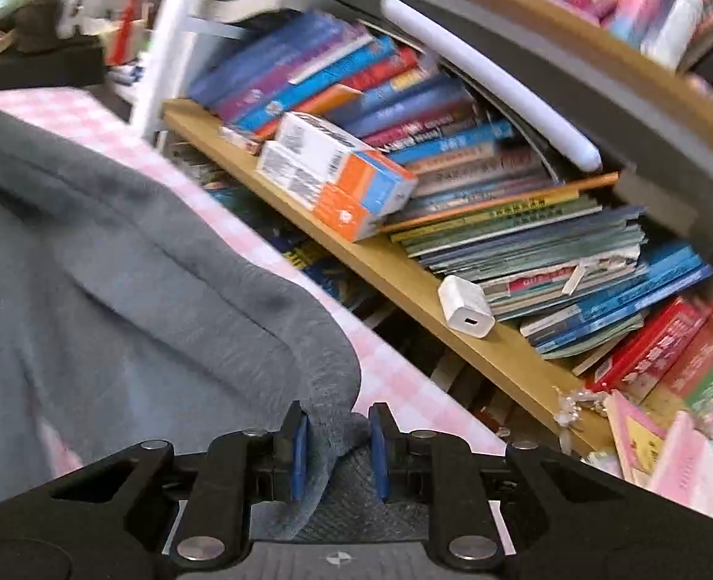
white charger position in the image: (x=467, y=315)
range point (x=22, y=90) to point (x=155, y=45) (m): 0.254
further back: point (x=476, y=472) or point (x=325, y=118): point (x=325, y=118)
